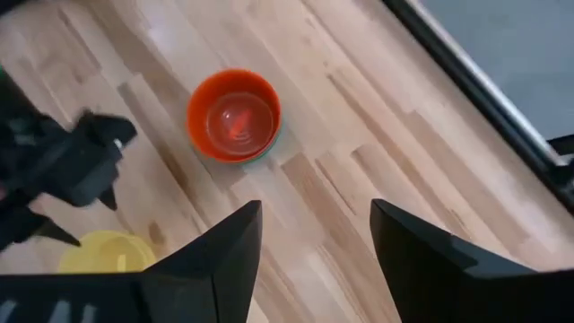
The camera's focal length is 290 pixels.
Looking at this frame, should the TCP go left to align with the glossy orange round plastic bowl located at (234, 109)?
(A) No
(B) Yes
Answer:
B
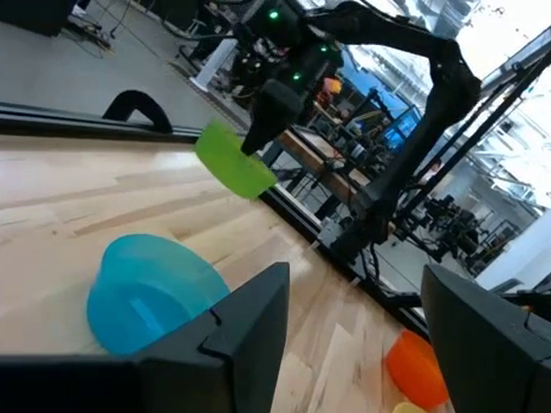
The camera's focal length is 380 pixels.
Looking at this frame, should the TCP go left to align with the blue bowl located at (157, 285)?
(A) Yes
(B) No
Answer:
A
